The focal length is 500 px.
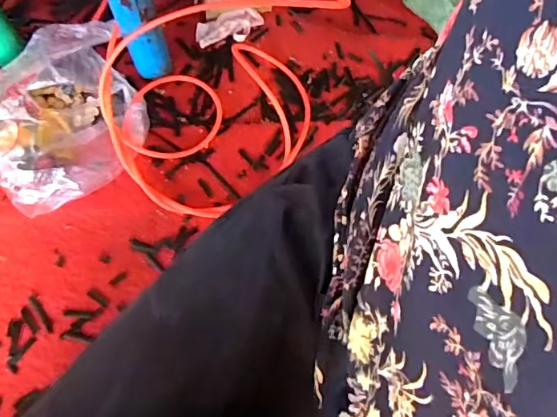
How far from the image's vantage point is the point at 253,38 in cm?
89.8

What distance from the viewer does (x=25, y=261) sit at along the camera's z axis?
0.77m

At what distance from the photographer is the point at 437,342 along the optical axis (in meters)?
0.19

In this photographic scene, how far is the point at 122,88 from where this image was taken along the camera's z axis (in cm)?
82.1

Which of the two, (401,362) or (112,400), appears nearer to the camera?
(401,362)

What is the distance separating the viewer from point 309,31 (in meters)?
0.92

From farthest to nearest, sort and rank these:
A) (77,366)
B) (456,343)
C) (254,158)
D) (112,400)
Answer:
1. (254,158)
2. (77,366)
3. (112,400)
4. (456,343)

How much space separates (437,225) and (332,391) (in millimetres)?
147

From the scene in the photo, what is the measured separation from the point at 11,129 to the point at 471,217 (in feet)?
2.46

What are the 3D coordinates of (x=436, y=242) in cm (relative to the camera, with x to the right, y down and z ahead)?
(5.8, 1.2, 18.4)

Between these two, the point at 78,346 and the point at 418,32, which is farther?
the point at 418,32

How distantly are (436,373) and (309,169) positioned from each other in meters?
0.17

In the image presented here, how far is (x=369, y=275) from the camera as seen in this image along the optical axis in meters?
0.23

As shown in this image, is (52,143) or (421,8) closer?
(52,143)

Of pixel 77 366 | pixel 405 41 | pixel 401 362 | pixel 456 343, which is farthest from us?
pixel 405 41

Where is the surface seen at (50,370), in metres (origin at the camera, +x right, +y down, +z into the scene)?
(-0.315, 0.220, 0.729)

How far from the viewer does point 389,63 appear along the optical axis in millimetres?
906

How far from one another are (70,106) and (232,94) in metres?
0.27

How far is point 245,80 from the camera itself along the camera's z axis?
2.857ft

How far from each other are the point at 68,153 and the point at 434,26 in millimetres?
690

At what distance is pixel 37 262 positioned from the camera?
0.77 metres

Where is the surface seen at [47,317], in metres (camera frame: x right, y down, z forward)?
(-0.334, 0.153, 0.751)

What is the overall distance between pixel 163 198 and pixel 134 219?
0.05 metres
